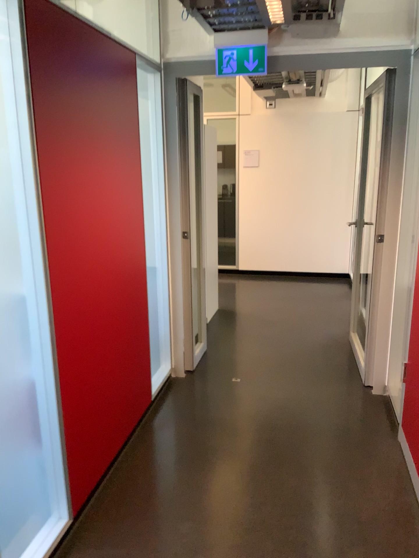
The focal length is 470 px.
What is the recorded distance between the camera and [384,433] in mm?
2738

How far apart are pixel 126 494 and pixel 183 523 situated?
34 centimetres

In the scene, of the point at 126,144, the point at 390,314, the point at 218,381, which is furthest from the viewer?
the point at 218,381

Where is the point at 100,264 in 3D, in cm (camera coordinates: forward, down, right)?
(224, -4, -52)

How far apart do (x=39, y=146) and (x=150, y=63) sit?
1615 mm

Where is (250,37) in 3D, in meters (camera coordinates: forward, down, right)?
(2.76, -1.39, 0.25)

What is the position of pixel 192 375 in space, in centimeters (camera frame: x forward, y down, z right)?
(355, 78, -13)

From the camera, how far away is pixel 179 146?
3191 millimetres

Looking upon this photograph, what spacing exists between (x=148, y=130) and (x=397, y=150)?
1561 millimetres

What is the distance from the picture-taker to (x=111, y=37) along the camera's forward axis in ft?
8.27

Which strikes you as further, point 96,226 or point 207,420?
point 207,420

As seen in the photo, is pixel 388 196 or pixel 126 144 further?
pixel 388 196

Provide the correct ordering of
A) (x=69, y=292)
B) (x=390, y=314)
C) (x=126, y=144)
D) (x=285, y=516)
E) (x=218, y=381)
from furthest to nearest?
(x=218, y=381) > (x=390, y=314) > (x=126, y=144) > (x=285, y=516) > (x=69, y=292)

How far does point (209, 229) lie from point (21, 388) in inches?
119

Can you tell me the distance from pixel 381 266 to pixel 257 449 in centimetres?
140

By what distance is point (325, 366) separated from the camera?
12.0 ft

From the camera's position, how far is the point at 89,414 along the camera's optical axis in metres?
2.15

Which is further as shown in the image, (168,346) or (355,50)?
(168,346)

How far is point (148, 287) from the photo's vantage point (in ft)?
11.0

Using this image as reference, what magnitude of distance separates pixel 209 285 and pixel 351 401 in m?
1.97

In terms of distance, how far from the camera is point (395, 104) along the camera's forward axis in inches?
110

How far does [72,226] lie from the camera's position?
1933mm

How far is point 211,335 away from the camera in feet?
14.2
